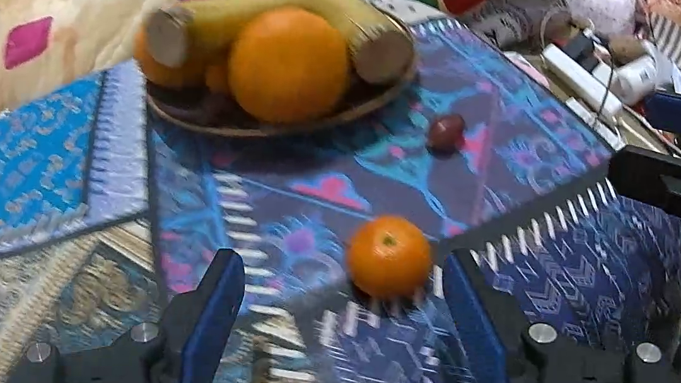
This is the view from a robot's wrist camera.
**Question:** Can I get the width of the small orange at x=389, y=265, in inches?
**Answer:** 1.3 in.

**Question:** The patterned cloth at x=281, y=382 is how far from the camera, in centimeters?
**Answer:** 12.5 cm.

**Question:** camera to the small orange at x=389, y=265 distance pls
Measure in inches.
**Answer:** 5.5 in.

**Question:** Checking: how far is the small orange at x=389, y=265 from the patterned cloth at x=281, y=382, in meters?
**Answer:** 0.061 m.

